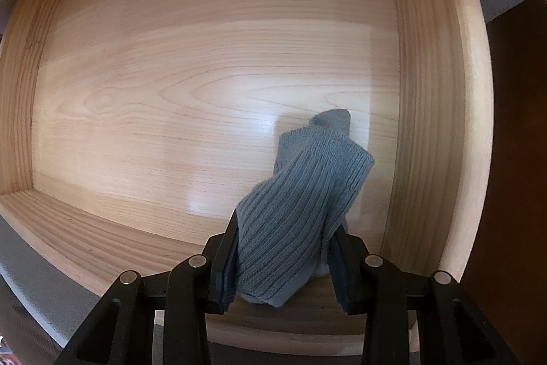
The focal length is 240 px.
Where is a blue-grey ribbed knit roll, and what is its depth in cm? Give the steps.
Position in the image: (289, 218)
Edges: (254, 187), (340, 223)
Size in the image = √((340 - 254)² + (223 - 187)²) = 93 px
True size ≈ 4.0 cm
Depth = focal length · true size / size in the image = 240 · 4.0 / 93 = 10.3 cm
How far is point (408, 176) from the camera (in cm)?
12.8
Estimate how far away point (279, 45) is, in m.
0.154
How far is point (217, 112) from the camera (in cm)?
16.2
